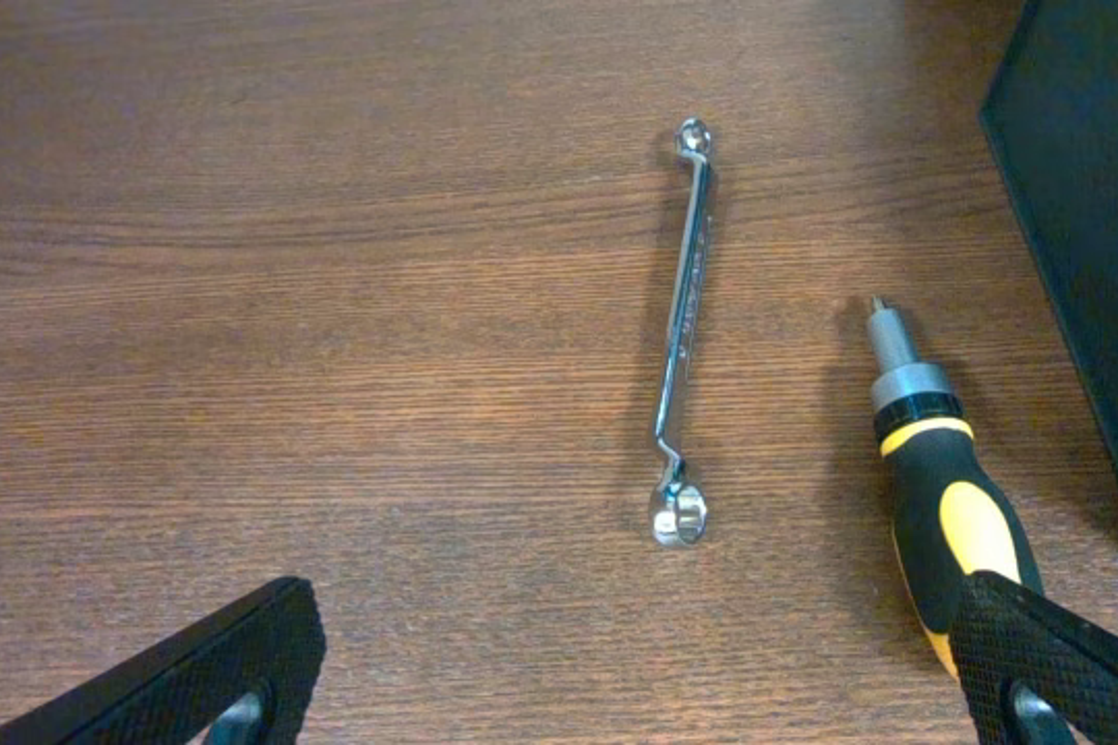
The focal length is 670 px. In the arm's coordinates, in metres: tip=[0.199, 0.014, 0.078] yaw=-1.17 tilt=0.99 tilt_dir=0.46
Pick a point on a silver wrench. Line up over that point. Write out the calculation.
Silver wrench: at (678, 510)
Spot straight below the gripper: (666, 683)
Offset right in the image ≈ 0.004 m
Offset up in the image ≈ 0.046 m
Image right, in the arm's axes = (cos(yaw), sin(yaw)) = (cos(-1.17), sin(-1.17)) = (0.390, -0.921)
Image up, in the arm's axes = (-sin(yaw), cos(yaw)) = (0.921, 0.390)
Move = offset right * image right + offset up * image up = 0.004 * (0.390, -0.921) + 0.046 * (0.921, 0.390) = (0.044, 0.014) m
Goal = tip + move = (0.199, 0.014) + (0.044, 0.014) = (0.243, 0.028) m
Distance to move = sqrt(0.044^2 + 0.014^2) = 0.046 m
Lined up already (within 0.02 m)? 0.046 >= 0.02, so no
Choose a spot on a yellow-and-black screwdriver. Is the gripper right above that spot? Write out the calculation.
Yellow-and-black screwdriver: at (959, 534)
Spot straight below the gripper: (666, 683)
Offset right in the image ≈ 0.071 m
Offset up in the image ≈ 0.030 m
Image right, in the arm's axes = (cos(yaw), sin(yaw)) = (cos(-1.17), sin(-1.17)) = (0.390, -0.921)
Image up, in the arm's axes = (-sin(yaw), cos(yaw)) = (0.921, 0.390)
Move = offset right * image right + offset up * image up = 0.071 * (0.390, -0.921) + 0.030 * (0.921, 0.390) = (0.055, -0.054) m
Goal = tip + move = (0.199, 0.014) + (0.055, -0.054) = (0.254, -0.040) m
Distance to move = sqrt(0.055^2 + (-0.054)^2) = 0.077 m
Lined up (within 0.02 m)? 0.077 >= 0.02, so no
